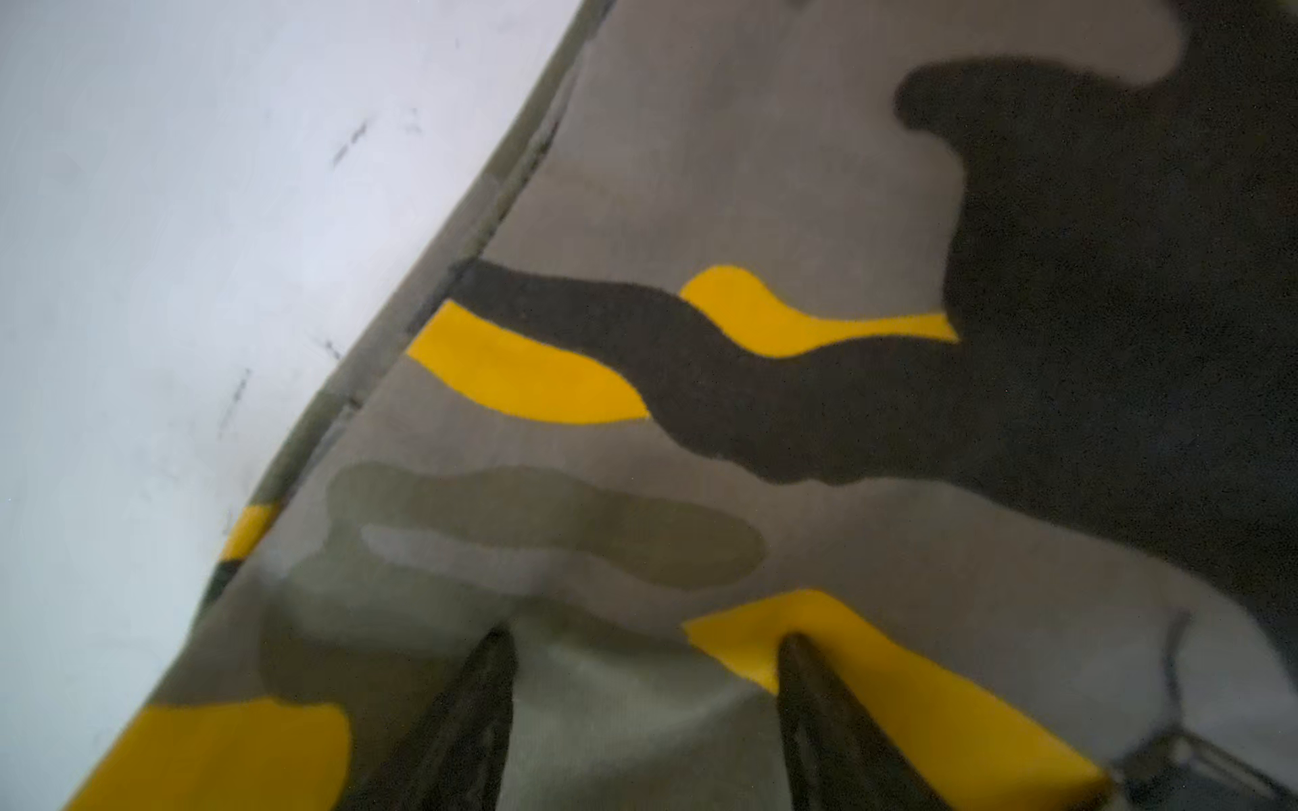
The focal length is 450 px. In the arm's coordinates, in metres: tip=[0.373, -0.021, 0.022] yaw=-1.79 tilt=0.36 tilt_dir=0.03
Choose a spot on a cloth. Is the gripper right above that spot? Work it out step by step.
Cloth: pixel (702, 210)
Spot straight below the gripper: (643, 665)
Offset right in the picture ~ 0.010 m
Offset up in the picture ~ 0.086 m
Picture right, in the arm's axes = (cos(yaw), sin(yaw)) = (cos(-1.79), sin(-1.79)) = (-0.217, -0.976)
Picture up, in the arm's axes = (-sin(yaw), cos(yaw)) = (0.976, -0.217)
Move = offset right * picture right + offset up * picture up = 0.010 * (-0.217, -0.976) + 0.086 * (0.976, -0.217) = (0.082, -0.028) m
Goal = tip + move = (0.373, -0.021) + (0.082, -0.028) = (0.455, -0.049) m
Length of the move = sqrt(0.082**2 + (-0.028)**2) = 0.087 m
Lined up (within 0.02 m)? 0.087 >= 0.02, so no
